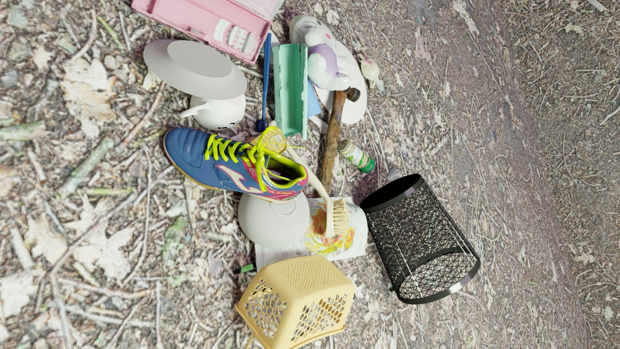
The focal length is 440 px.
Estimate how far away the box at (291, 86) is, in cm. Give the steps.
Edge pixels: (289, 43), (289, 136)
Physical span parallel to the image plane ≈ 18.6 cm
Span in the image = 136 − 43 = 93 px
Depth = focal length × physical span ÷ span in the image = 440 × 18.6 ÷ 93 = 88.0 cm
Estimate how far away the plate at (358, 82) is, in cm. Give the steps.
Edge pixels: (341, 43), (341, 122)
Physical span parallel to the image plane ≈ 20.1 cm
Span in the image = 122 − 43 = 79 px
Depth = focal length × physical span ÷ span in the image = 440 × 20.1 ÷ 79 = 111.9 cm
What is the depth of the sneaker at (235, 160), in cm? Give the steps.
Edge pixels: (163, 149), (307, 180)
Physical span parallel to the image plane ≈ 24.1 cm
Span in the image = √((307 − 163)² + (180 − 149)²) = 147 px
Depth = focal length × physical span ÷ span in the image = 440 × 24.1 ÷ 147 = 72.1 cm
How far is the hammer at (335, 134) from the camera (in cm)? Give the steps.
Edge pixels: (356, 88), (325, 189)
Physical span parallel to the image plane ≈ 24.0 cm
Span in the image = √((356 − 325)² + (189 − 88)²) = 106 px
Depth = focal length × physical span ÷ span in the image = 440 × 24.0 ÷ 106 = 99.6 cm
